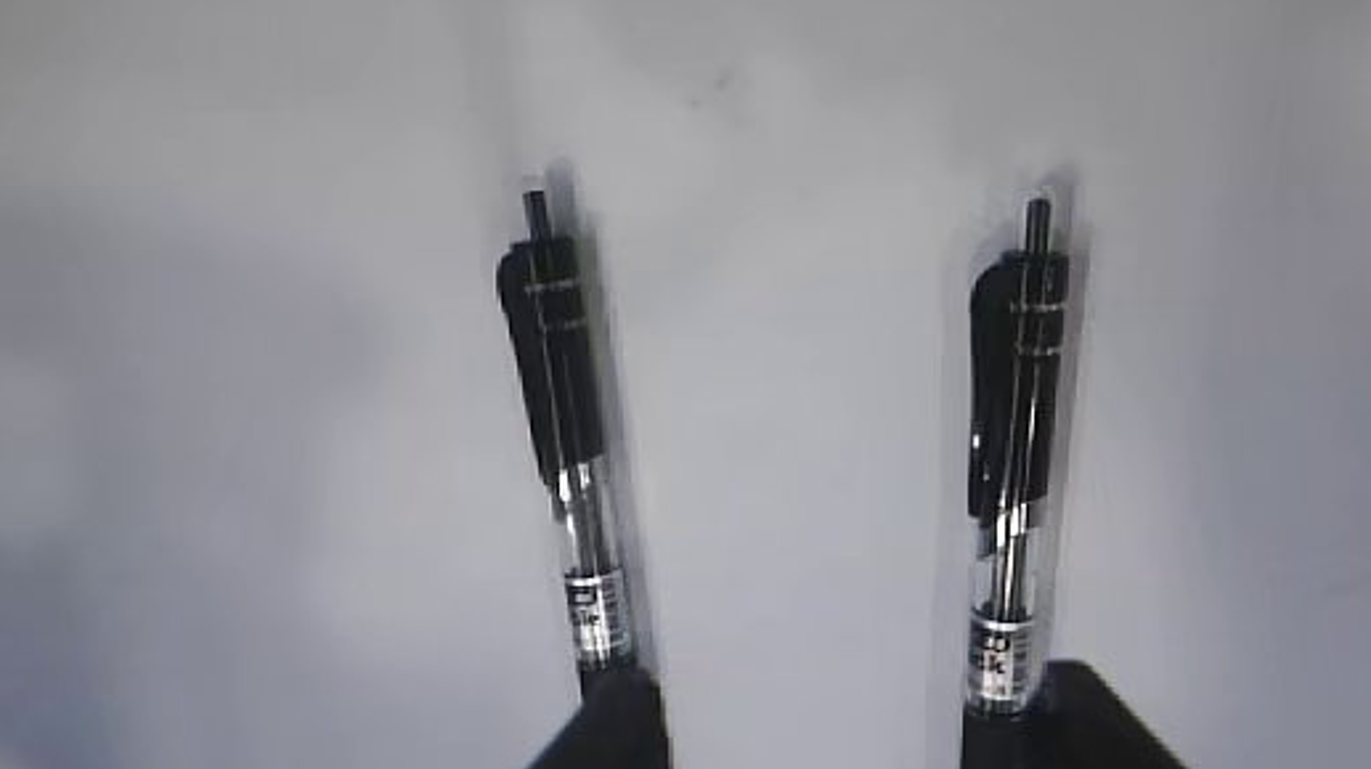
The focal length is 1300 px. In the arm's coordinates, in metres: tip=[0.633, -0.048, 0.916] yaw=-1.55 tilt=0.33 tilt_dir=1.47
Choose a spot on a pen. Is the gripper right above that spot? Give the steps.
Pen: at (1014, 298)
Spot straight below the gripper: (1030, 352)
Error right in the image ≈ -0.003 m
Error up in the image ≈ 0.009 m
Image right, in the arm's axes = (cos(yaw), sin(yaw)) = (cos(-1.55), sin(-1.55)) = (0.021, -1.000)
Image up, in the arm's axes = (-sin(yaw), cos(yaw)) = (1.000, 0.021)
Move = error right × image right + error up × image up = -0.003 × (0.021, -1.000) + 0.009 × (1.000, 0.021) = (0.009, 0.003) m
Goal = tip + move = (0.633, -0.048) + (0.009, 0.003) = (0.642, -0.045) m
Length of the move = √(0.009² + 0.003²) = 0.009 m
Lined up (within 0.02 m)? 0.009 < 0.02, so yes
